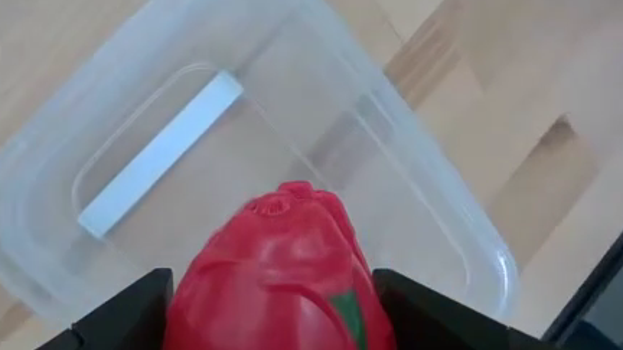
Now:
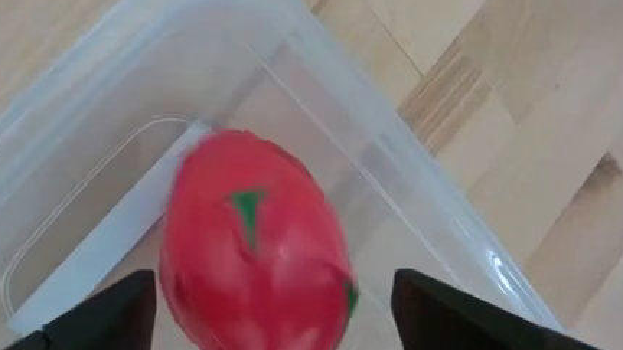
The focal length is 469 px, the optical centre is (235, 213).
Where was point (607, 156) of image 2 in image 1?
[562, 118]
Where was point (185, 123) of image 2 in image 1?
[214, 71]
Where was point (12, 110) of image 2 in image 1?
[87, 54]
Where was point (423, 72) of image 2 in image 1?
[404, 40]
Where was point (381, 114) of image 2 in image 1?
[370, 72]
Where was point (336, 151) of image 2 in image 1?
[333, 101]
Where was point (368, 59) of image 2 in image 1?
[360, 28]
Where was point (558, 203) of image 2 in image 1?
[518, 156]
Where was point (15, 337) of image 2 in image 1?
[82, 233]
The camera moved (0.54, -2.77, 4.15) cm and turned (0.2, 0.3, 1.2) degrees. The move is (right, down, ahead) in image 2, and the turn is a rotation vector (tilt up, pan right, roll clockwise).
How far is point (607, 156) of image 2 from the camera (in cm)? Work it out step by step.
Same point in image 1: (562, 118)
Lens distortion: small
Corrected for the turn = (562, 118) rotated by (-0.2, -0.3, -1.2) degrees = (556, 113)
Disparity in x = 556 - 607 = -51 px
Pixels from centre = 556 - 235 = 321 px
Depth = (focal length * move right - pixels from centre * move ahead) / disparity = (469 * 0.54 - 321 * 4.15) / (-51) = (253.26 - 1332.15) / (-51) = -1078.89 / (-51) = 21.2 cm
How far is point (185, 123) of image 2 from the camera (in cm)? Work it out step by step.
Same point in image 1: (214, 71)
Lens distortion: small
Corrected for the turn = (214, 71) rotated by (-0.2, -0.3, -1.2) degrees = (209, 73)
Disparity in y = 73 - 123 = -50 px
Pixels from centre = 73 - 213 = -140 px
Depth = (focal length * move down - pixels from centre * move ahead) / disparity = (469 * (-2.77) - (-140) * 4.15) / (-50) = (-1299.13 - (-581)) / (-50) = -718.13 / (-50) = 14.4 cm
